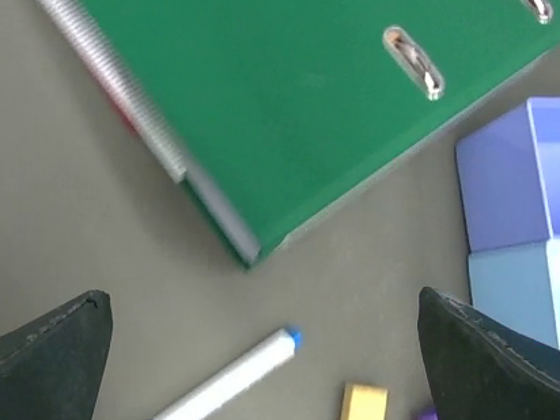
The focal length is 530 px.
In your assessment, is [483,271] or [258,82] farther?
[483,271]

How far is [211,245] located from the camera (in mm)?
297

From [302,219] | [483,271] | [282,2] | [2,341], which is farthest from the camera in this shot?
[483,271]

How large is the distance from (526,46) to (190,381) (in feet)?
0.820

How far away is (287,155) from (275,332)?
0.109m

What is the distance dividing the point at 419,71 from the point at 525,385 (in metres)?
0.205

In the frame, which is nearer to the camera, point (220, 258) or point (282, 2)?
point (282, 2)

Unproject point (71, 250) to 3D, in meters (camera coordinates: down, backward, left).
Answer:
(0.022, -0.278, 0.111)

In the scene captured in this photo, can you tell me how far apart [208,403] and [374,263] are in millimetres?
126

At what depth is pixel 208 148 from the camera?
24.0cm

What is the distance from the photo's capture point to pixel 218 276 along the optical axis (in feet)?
0.970

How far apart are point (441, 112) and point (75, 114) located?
192 millimetres

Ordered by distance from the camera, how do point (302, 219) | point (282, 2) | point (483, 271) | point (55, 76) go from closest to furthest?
point (302, 219) → point (282, 2) → point (55, 76) → point (483, 271)

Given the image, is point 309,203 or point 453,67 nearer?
point 309,203

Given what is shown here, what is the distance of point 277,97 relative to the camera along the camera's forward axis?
25.1 centimetres

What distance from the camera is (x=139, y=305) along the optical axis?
0.928ft

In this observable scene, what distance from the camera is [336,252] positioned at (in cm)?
31.6

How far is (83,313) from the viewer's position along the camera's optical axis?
12.6cm

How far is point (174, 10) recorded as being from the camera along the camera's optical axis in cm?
25.6

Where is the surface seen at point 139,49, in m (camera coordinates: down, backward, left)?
(-0.075, -0.249, 0.066)

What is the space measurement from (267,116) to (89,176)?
0.107 m

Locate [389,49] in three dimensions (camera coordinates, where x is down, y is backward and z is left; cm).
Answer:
(-7.8, -26.6, -5.3)

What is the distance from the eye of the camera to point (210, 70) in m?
0.250
